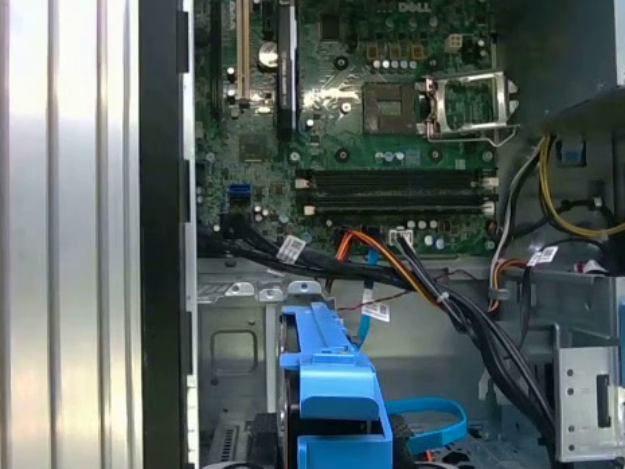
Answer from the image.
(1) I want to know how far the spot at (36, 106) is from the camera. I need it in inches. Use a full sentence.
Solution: The spot at (36, 106) appears at a camera distance of 16.7 inches.
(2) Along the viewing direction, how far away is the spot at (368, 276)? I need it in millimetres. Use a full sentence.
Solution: The distance from the camera to the spot at (368, 276) is 369 millimetres.
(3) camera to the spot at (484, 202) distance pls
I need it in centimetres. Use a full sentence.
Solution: Looking through the camera, the spot at (484, 202) is about 42.3 centimetres away.
